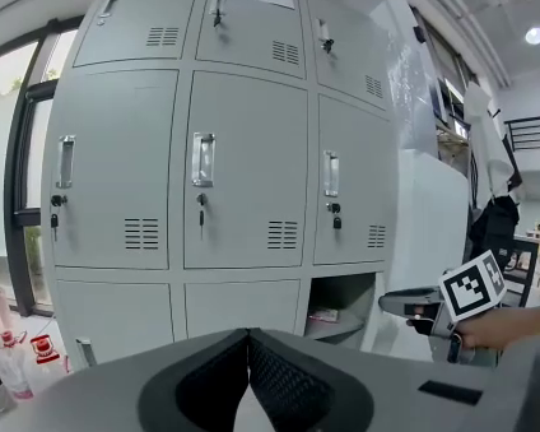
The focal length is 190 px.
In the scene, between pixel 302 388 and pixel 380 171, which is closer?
pixel 302 388

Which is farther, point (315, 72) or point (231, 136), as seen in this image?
point (315, 72)

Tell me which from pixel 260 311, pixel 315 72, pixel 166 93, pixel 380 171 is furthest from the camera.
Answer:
pixel 380 171

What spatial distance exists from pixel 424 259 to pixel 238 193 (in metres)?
0.579

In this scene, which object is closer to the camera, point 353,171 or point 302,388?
point 302,388

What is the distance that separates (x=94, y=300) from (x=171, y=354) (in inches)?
15.79

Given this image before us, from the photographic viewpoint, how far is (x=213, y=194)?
1.206 ft

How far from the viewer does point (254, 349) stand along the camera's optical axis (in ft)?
0.293

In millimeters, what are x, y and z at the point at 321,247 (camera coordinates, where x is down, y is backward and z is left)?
(75, -456, -125)

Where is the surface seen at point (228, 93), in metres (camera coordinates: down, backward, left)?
(-0.263, -0.372, 0.081)

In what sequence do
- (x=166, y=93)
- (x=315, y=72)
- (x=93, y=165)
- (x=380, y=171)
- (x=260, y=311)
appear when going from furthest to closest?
1. (x=380, y=171)
2. (x=315, y=72)
3. (x=260, y=311)
4. (x=166, y=93)
5. (x=93, y=165)

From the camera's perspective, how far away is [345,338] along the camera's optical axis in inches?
24.19

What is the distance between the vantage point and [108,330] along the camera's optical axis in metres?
0.289

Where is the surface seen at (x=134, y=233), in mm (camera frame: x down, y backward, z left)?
(30, -315, 260)

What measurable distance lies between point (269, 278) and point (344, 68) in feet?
1.993

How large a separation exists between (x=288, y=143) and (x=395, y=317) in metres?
0.576

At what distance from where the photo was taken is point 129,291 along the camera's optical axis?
310 millimetres

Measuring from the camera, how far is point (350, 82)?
48.4 centimetres

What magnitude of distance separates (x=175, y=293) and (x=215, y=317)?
0.105m

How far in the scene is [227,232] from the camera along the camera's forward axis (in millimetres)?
378

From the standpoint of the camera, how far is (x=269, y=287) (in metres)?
0.413

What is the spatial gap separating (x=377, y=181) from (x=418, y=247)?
0.773ft

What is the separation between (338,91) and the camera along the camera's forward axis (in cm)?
46.7
